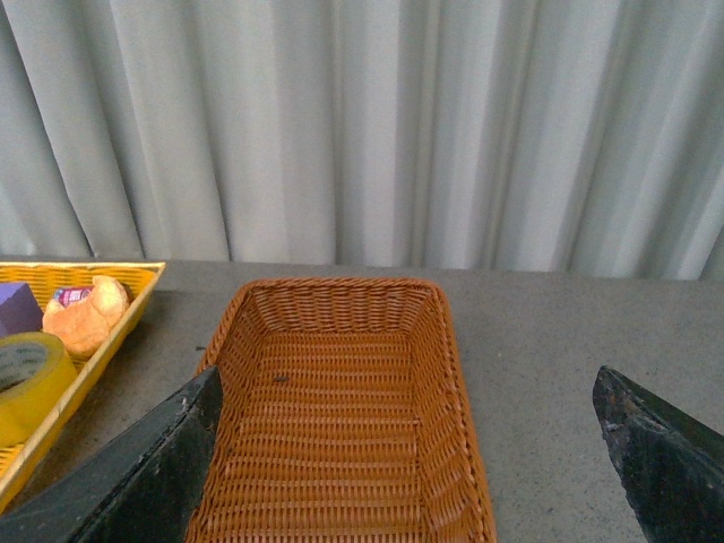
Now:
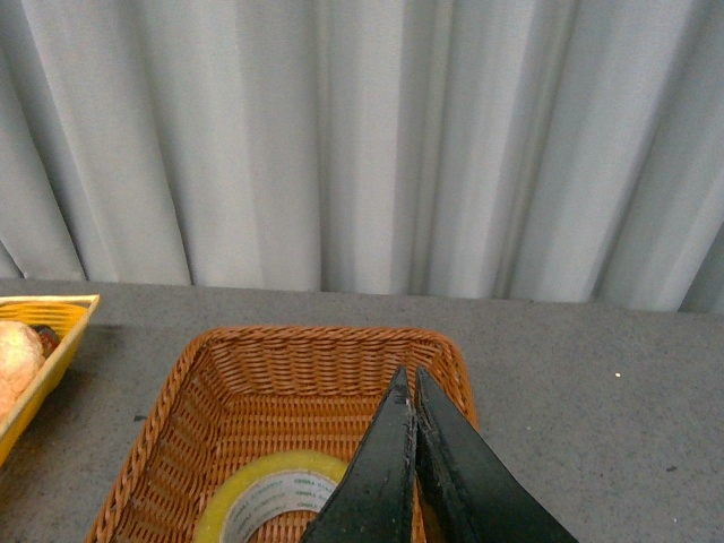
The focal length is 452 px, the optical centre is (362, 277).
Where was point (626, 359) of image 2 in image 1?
[582, 310]
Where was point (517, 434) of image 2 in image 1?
[490, 358]
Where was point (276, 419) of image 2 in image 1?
[305, 346]
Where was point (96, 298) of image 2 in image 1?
[163, 264]
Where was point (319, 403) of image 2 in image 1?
[337, 336]
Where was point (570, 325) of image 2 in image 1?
[540, 287]
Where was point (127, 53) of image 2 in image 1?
[190, 75]
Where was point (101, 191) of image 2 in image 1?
[163, 182]
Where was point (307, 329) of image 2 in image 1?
[327, 279]
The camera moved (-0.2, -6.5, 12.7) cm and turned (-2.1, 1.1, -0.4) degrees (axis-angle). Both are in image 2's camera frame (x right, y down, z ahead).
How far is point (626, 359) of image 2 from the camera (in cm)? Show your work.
In image 1: (582, 310)
Lens distortion: small
Without the rotation = (582, 310) rotated by (2.1, -1.1, 0.4) degrees = (571, 295)
Shift in y = 295 − 359 = -64 px
Pixels from centre = 295 − 277 = 18 px
Depth = (focal length × move down − pixels from centre × move ahead) / shift = (452 × (-6.5) − 18 × 12.7) / (-64) = (-2938 − 228.6) / (-64) = -3166.6 / (-64) = 49.5 cm
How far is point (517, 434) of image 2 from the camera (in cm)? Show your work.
In image 1: (490, 358)
Lens distortion: small
Without the rotation = (490, 358) rotated by (2.1, -1.1, 0.4) degrees = (479, 341)
Shift in y = 341 − 434 = -93 px
Pixels from centre = 341 − 277 = 64 px
Depth = (focal length × move down − pixels from centre × move ahead) / shift = (452 × (-6.5) − 64 × 12.7) / (-93) = (-2938 − 812.8) / (-93) = -3750.8 / (-93) = 40.3 cm
